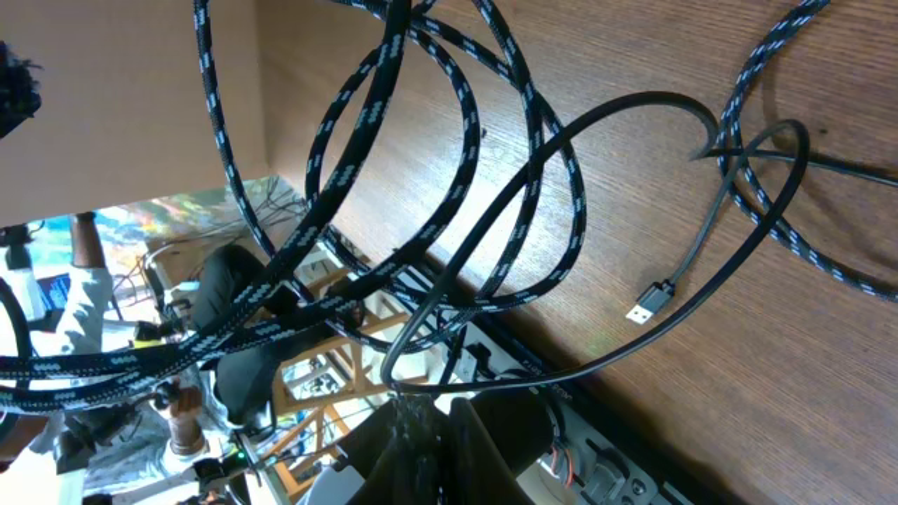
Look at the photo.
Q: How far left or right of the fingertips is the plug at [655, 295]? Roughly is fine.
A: 13cm to the right.
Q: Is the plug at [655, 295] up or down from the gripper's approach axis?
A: Down.
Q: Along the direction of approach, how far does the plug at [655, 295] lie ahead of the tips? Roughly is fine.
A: Around 17cm.
